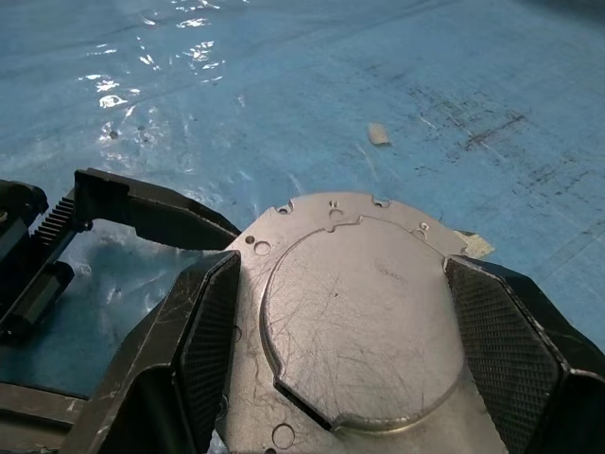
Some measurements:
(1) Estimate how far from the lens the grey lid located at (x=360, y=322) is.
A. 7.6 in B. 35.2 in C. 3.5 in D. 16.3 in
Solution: C
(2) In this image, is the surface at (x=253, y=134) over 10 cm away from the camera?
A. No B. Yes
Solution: B
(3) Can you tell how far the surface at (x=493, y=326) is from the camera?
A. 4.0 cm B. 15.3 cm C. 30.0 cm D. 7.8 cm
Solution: D
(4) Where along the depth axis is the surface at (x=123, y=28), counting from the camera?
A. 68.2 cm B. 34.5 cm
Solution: B
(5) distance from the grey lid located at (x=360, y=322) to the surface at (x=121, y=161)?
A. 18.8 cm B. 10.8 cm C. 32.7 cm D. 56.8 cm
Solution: A
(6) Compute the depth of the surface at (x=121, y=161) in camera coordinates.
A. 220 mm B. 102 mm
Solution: A
